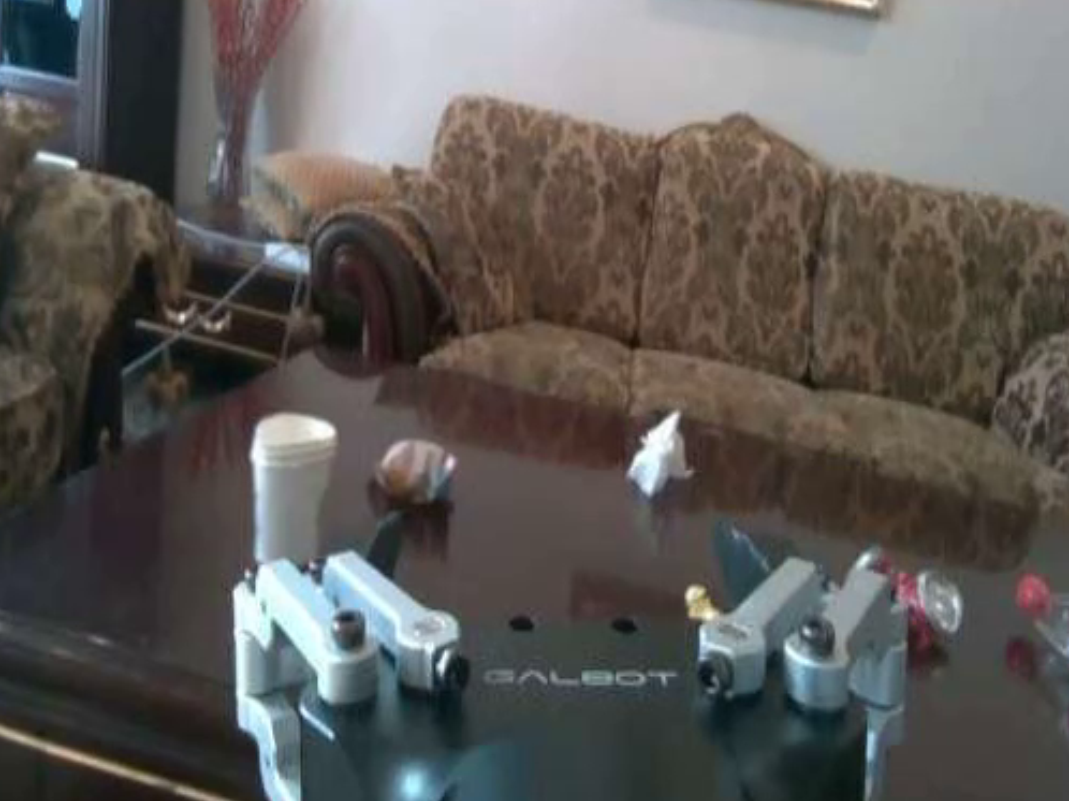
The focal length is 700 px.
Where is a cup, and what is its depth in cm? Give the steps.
Position in the image: (295, 475)
Opposite edges: (252, 488), (327, 488)
Size in pixels = 327 - 252 = 75 px
Physical size: about 6.6 cm
Depth = focal length * physical size / size in pixels = 700 * 6.6 / 75 = 61.6 cm
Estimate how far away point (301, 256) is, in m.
1.90
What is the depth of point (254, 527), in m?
0.70
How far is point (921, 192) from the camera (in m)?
2.12
